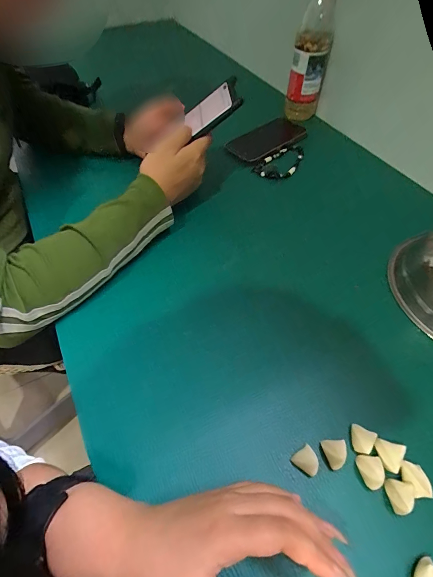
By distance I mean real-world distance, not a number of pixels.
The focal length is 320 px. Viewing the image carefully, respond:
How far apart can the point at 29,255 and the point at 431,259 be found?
1.555ft

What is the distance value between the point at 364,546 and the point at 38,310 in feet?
1.231

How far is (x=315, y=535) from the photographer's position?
0.216 meters

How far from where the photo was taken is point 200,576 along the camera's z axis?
202 millimetres

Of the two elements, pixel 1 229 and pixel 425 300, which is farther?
pixel 1 229

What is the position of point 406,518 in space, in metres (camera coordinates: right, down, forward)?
(0.159, 0.193, 0.272)

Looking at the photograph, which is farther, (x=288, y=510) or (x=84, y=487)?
(x=84, y=487)

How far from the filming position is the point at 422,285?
0.403 meters

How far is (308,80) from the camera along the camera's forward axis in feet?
1.961

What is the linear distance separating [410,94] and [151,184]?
93.4 cm

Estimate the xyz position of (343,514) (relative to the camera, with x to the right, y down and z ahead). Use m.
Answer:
(0.109, 0.194, 0.277)

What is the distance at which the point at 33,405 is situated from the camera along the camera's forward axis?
108.6cm

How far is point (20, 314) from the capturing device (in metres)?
0.340

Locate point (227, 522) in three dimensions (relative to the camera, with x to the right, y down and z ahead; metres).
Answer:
(0.007, 0.156, 0.216)

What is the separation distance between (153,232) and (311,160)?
33.3cm

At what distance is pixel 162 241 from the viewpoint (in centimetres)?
45.7

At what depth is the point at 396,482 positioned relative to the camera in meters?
0.280

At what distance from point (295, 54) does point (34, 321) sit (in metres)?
0.621

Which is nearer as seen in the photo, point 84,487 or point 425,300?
point 84,487

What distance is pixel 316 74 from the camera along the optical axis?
0.589 meters

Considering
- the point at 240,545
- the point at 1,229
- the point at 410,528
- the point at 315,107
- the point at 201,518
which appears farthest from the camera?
the point at 315,107

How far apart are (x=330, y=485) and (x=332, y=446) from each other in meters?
0.031

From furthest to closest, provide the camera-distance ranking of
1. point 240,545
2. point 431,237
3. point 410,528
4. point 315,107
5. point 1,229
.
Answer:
point 315,107 → point 1,229 → point 431,237 → point 410,528 → point 240,545
